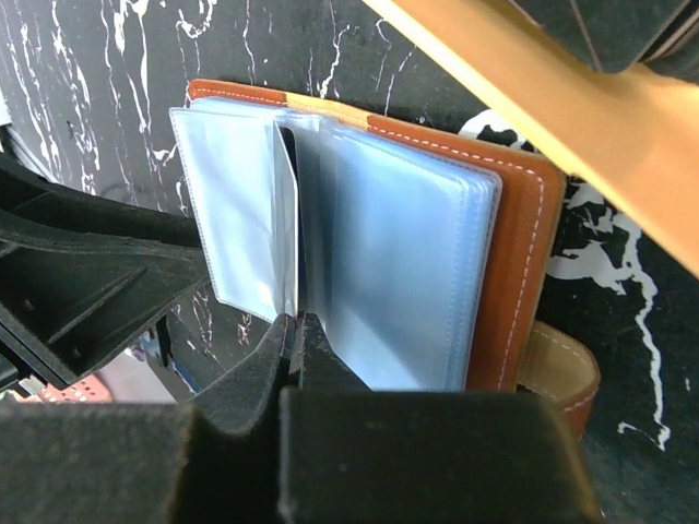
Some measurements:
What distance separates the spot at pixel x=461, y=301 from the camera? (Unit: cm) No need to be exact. The spot at pixel x=461, y=301 sits about 12 centimetres away.
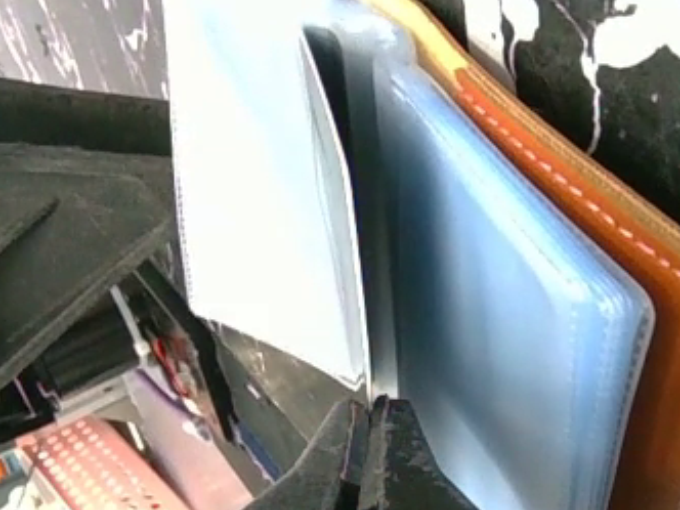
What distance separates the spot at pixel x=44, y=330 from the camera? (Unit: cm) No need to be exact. The spot at pixel x=44, y=330 sits about 21 centimetres away.
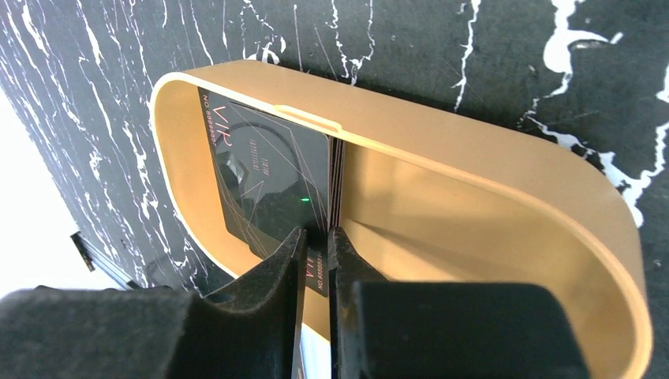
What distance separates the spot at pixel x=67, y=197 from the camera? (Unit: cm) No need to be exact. The spot at pixel x=67, y=197 sits about 56 centimetres away.
